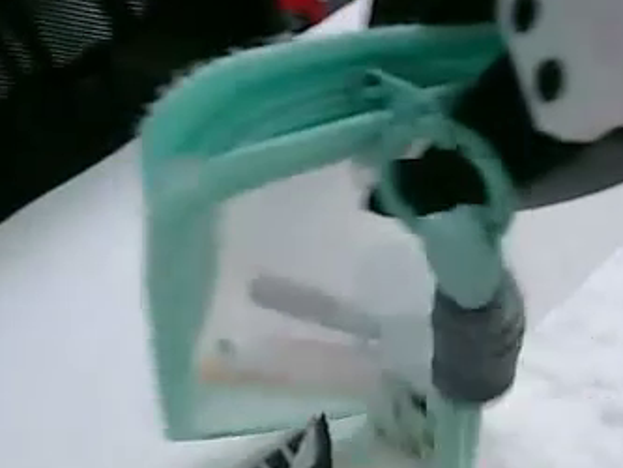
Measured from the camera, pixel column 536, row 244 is 0.397 m away.
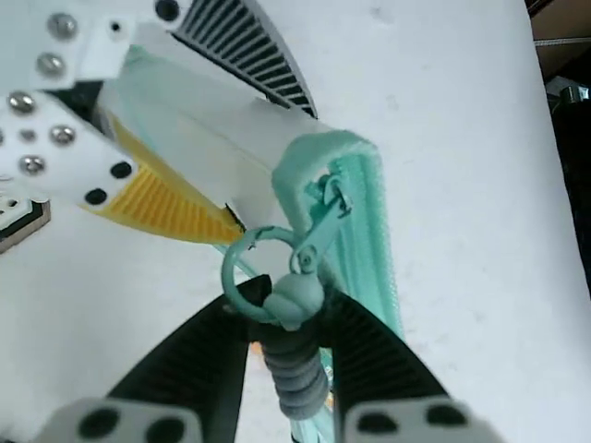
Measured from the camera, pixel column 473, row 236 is 0.421 m away.
